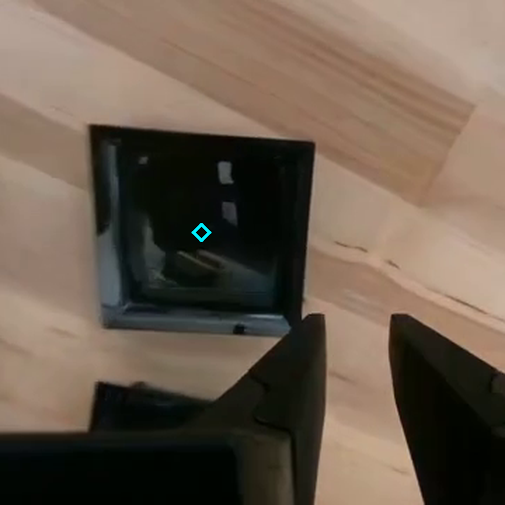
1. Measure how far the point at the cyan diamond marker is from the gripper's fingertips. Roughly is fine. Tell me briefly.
My estimate: 0.07 m.
